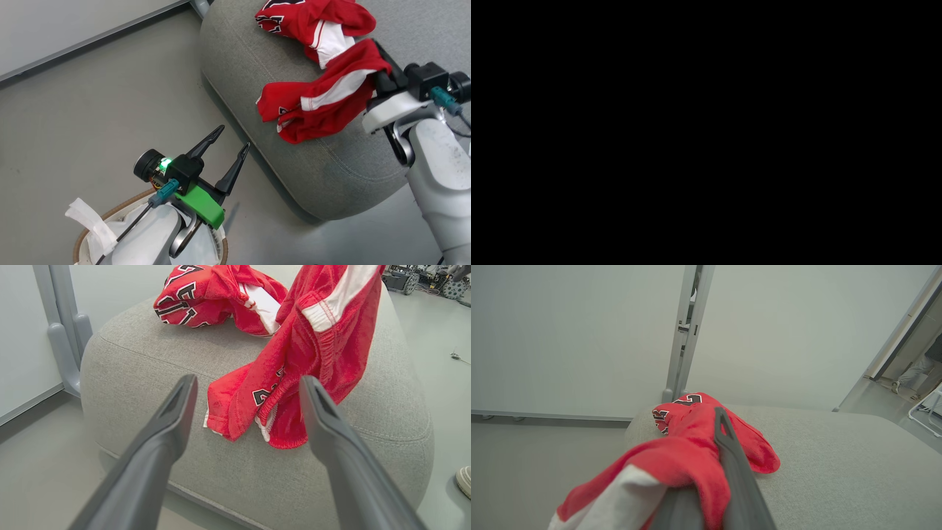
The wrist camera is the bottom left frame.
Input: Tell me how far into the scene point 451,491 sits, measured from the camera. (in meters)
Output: 0.645 m
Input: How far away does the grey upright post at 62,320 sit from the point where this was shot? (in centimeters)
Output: 60.1 cm
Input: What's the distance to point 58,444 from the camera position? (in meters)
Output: 0.610 m
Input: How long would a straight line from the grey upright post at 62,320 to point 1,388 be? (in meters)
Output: 0.197 m
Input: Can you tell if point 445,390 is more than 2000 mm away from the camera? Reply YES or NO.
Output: NO
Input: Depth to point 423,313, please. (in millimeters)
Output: 1801 mm
